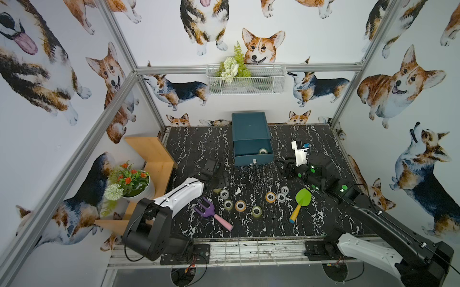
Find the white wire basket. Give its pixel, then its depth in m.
(265, 79), 0.863 m
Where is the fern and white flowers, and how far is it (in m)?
(235, 67), 0.791 m
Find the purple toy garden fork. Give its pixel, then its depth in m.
(209, 210), 0.874 m
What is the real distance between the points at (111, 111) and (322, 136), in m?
1.161
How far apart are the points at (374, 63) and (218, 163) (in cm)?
93.2
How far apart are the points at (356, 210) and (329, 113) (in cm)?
86.8
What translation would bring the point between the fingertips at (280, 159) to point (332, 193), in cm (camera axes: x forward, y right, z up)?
-21.2, 10.5, -8.0
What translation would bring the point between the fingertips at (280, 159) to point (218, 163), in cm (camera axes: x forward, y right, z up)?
0.1, -25.5, -1.9
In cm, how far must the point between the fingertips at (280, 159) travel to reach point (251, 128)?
26.2
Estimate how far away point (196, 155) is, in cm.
109.4
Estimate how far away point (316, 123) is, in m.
1.282
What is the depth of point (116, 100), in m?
0.766
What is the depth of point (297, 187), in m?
0.954
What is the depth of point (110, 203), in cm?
70.0
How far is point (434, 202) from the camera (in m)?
0.635
